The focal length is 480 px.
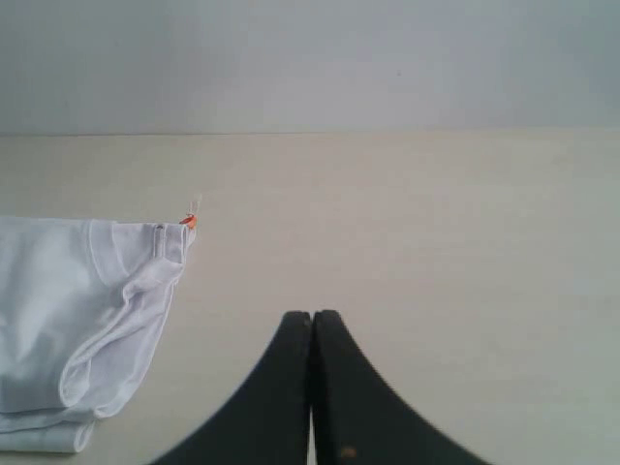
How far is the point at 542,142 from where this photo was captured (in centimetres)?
62.8

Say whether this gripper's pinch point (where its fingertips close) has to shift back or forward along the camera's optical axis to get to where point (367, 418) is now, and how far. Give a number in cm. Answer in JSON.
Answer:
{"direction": "back", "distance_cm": 4.8}

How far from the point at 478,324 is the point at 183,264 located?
9.92 inches

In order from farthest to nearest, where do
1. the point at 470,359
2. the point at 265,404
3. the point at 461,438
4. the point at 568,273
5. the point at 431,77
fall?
1. the point at 431,77
2. the point at 568,273
3. the point at 470,359
4. the point at 461,438
5. the point at 265,404

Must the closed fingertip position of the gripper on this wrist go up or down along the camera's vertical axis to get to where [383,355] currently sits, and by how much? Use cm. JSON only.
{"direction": "down", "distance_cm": 6.7}

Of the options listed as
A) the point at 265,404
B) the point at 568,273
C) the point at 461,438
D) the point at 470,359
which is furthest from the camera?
the point at 568,273

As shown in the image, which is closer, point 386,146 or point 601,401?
point 601,401

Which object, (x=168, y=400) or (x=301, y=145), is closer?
(x=168, y=400)

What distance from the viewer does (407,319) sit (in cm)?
37.1

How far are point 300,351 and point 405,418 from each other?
0.027 meters

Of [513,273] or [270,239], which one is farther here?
[270,239]

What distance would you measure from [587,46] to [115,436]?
2.111 feet

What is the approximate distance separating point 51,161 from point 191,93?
201 mm

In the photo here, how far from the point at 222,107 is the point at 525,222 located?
1.373 ft

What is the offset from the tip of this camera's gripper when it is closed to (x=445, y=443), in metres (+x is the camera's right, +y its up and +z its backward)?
(0.017, 0.003, 0.055)

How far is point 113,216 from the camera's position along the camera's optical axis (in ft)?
1.663

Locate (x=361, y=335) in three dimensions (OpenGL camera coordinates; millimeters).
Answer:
(40, -91, -358)

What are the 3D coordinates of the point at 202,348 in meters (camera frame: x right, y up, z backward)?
(-0.077, -0.098, -0.351)

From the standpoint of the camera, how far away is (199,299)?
394 millimetres

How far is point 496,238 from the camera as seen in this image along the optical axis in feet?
1.491

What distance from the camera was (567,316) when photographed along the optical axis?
36.9 centimetres

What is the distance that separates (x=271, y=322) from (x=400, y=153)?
32.7 centimetres

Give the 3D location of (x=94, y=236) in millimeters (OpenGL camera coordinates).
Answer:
(-184, -19, -414)

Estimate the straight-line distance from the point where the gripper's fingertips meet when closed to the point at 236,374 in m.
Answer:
0.230

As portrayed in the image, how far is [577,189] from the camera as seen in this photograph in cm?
52.6

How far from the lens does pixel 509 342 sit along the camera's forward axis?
0.349 m

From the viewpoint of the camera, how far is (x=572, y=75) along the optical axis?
614mm
